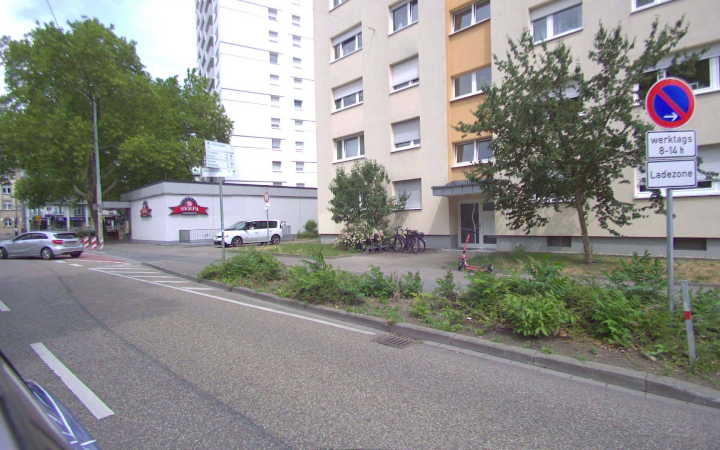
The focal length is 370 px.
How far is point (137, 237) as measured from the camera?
101 feet

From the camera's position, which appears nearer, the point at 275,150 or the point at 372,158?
the point at 372,158

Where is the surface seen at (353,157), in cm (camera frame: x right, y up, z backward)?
(-5, 357, -2068)

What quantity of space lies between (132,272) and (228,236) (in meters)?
9.32

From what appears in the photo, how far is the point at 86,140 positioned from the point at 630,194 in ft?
111

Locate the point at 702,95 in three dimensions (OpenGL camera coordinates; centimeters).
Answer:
(418, 150, -450)

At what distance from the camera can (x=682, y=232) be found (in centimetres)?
1063

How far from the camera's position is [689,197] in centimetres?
1049

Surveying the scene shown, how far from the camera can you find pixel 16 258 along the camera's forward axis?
741 inches

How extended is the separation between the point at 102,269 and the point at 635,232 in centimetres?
2005

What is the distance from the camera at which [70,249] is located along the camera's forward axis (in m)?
19.0

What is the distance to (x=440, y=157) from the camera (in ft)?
52.9

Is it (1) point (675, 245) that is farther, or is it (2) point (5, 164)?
(2) point (5, 164)

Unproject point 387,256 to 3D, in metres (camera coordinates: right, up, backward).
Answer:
(1.41, -1.38, -16.06)

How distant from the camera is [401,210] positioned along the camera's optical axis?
1741 centimetres

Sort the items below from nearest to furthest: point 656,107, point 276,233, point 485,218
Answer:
point 656,107, point 485,218, point 276,233

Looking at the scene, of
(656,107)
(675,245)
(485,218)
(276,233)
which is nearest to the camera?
(656,107)

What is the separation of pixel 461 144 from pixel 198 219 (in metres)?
19.8

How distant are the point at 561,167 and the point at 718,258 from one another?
4855 millimetres

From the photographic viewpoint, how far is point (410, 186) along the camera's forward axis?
17.5 metres

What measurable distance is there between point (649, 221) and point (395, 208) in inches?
360

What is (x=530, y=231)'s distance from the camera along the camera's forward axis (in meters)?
11.1

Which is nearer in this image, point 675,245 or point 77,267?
point 675,245
